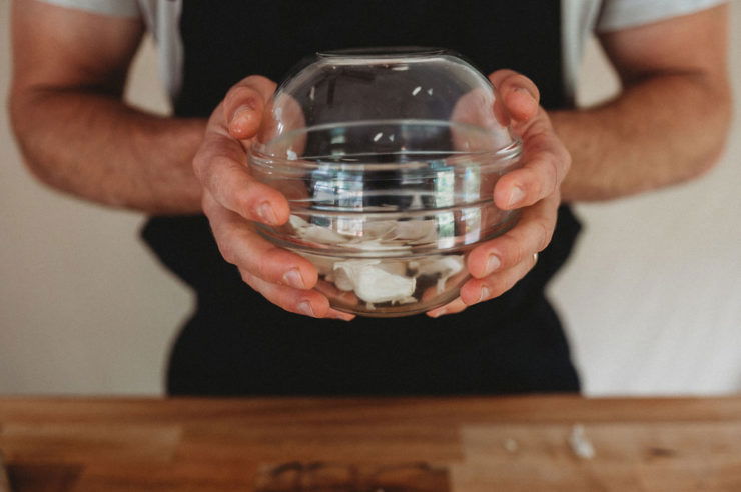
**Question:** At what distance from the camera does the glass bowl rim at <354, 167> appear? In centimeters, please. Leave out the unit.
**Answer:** 50.3

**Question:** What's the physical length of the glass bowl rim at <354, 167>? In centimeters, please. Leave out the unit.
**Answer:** 15.0

